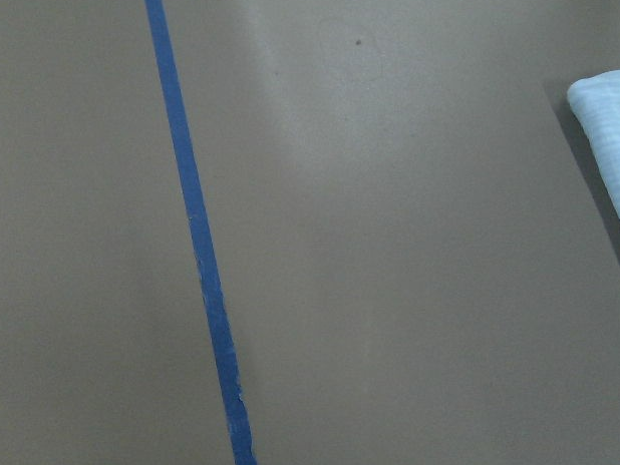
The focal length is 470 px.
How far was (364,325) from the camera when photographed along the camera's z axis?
0.802 ft

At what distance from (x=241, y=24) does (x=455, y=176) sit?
0.160m

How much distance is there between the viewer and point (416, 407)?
0.236m

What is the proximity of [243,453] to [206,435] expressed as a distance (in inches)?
0.76

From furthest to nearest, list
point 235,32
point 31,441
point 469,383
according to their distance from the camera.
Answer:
point 235,32
point 469,383
point 31,441

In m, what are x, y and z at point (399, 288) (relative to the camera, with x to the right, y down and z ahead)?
(0.049, 0.030, 0.253)

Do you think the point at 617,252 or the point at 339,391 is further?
the point at 617,252

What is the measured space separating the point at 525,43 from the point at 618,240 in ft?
0.474

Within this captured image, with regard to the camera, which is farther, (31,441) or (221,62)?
(221,62)

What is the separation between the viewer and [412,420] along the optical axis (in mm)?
234

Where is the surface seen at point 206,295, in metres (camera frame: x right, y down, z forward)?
(-0.053, 0.032, 0.237)

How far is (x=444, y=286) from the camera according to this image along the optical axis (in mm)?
257

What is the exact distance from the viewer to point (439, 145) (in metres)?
0.283

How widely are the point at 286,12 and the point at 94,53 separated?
0.117m

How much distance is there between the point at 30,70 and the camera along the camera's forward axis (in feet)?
0.850

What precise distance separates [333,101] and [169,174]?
0.348 ft

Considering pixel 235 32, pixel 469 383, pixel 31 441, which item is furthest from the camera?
pixel 235 32

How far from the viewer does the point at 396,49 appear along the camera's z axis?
30.0cm

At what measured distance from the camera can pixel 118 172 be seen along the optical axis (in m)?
0.250

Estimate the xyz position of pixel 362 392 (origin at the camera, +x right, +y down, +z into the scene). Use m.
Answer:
(0.027, 0.081, 0.234)

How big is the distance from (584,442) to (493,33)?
25.8 cm

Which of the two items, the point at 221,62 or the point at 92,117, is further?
the point at 221,62

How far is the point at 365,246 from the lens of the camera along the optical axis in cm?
25.7
